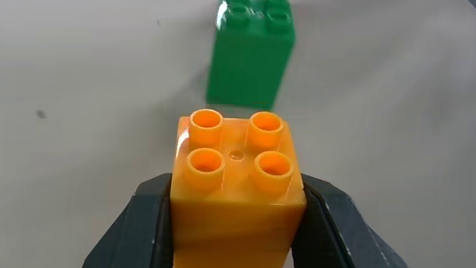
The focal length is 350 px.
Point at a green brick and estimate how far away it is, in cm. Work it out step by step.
Location: (255, 25)
Edges: (214, 43), (290, 53)
Size in the image = sqrt((290 - 214)^2 + (53 - 43)^2) = 77 px
Actual size: about 3.3 cm
Distance from the camera = focal length * actual size / size in the image = 350 * 3.3 / 77 = 15.0 cm
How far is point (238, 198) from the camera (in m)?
0.082
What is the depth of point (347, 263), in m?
0.063
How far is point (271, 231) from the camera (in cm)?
8.8
